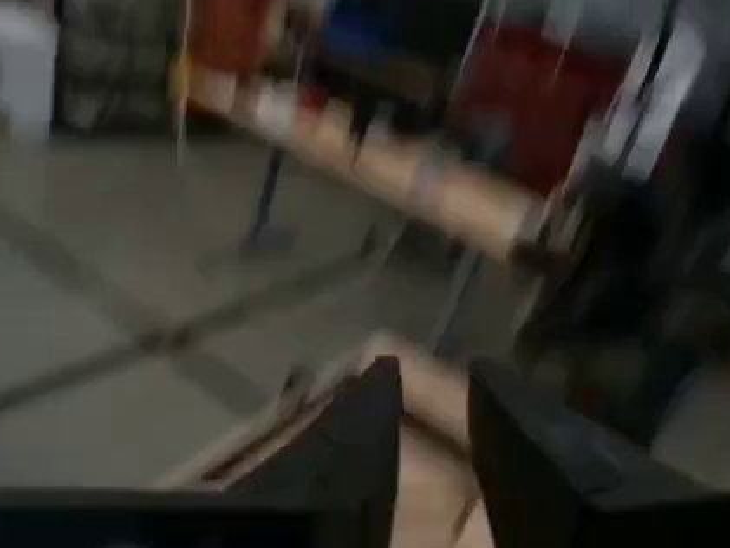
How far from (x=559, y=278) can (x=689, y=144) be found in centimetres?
11.6

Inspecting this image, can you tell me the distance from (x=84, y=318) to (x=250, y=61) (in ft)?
3.543

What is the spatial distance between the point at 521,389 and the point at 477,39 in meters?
1.912

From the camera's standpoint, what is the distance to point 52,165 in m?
2.907

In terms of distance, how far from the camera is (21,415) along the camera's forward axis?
1.584m

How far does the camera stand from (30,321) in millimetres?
1915

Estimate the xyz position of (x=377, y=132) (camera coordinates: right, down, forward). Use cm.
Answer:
(4.1, -44.7, 179.5)

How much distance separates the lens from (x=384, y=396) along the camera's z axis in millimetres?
85

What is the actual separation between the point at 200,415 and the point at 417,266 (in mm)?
1636

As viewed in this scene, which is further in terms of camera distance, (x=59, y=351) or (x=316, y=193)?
(x=316, y=193)

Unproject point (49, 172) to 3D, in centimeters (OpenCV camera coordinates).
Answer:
(-154.8, -49.7, 283.4)

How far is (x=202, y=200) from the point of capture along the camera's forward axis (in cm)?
305.8

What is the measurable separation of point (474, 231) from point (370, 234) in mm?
1848

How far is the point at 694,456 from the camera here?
2.173 m

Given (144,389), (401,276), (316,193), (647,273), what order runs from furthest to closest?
(316,193) → (401,276) → (144,389) → (647,273)

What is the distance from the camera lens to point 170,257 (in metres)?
2.498

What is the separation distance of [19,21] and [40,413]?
2.159 m

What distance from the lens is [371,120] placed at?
1852 mm

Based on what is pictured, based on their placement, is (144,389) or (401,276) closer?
(144,389)

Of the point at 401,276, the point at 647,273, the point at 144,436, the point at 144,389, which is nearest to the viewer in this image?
the point at 647,273

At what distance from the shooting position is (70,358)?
1814 mm

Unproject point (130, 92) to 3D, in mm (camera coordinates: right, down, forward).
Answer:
(-1246, -965, 3072)
